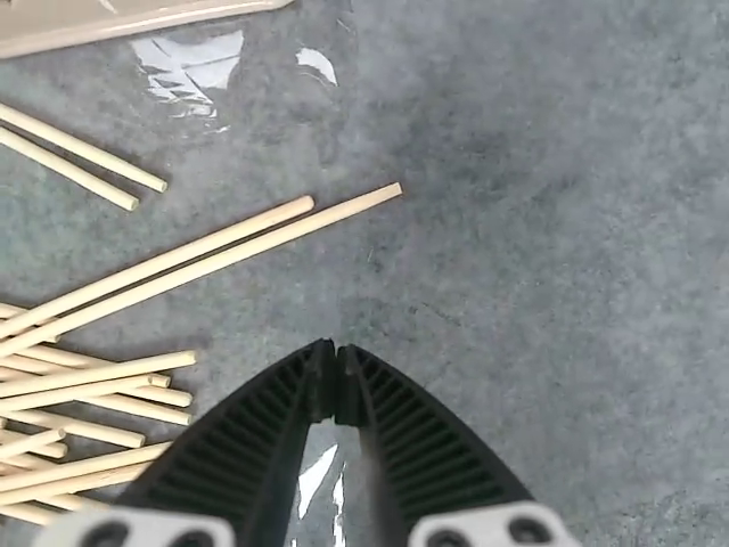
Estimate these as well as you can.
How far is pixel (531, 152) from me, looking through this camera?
7.8 inches or so.
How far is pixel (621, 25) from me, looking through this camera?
7.7 inches or so.
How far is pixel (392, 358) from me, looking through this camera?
8.0 inches or so.
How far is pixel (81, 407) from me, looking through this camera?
8.3 inches or so.
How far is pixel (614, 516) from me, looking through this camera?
8.0 inches or so.
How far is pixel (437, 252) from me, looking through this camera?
7.9 inches or so.
